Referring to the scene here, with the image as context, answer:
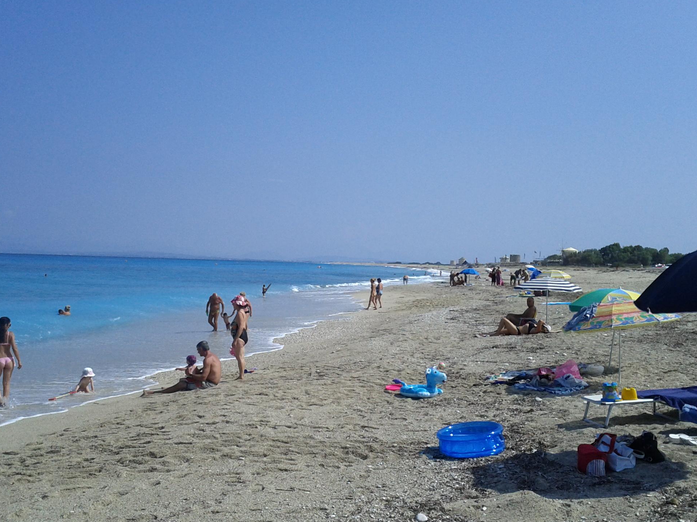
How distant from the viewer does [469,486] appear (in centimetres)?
522

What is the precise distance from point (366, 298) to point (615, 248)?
52.8m

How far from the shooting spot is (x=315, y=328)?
20026 millimetres

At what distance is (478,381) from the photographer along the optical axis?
9.64m

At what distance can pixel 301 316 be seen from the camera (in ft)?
83.0

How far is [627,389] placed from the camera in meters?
6.75

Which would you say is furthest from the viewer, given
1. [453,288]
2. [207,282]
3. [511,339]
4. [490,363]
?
[207,282]

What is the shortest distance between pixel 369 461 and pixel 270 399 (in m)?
2.94

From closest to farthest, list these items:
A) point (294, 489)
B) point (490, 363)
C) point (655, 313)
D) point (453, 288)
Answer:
point (294, 489), point (655, 313), point (490, 363), point (453, 288)

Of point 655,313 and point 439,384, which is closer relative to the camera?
point 655,313

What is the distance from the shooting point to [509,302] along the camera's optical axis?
27.4m

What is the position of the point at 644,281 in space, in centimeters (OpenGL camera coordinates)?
(1930, -137, -4012)

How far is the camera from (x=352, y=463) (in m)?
5.87

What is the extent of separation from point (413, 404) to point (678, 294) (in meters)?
3.99

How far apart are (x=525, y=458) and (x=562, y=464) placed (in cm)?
37

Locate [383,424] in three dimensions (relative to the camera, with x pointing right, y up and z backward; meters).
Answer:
(0.43, -2.02, -7.28)

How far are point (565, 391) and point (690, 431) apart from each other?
2098mm

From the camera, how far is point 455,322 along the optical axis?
18978mm

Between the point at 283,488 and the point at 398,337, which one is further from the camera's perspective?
the point at 398,337

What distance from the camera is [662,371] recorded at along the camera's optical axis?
9.34 meters

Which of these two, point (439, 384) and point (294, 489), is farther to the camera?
point (439, 384)

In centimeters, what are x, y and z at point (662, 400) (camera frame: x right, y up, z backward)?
(330, -148, -644)

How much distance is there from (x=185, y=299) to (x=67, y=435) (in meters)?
28.5
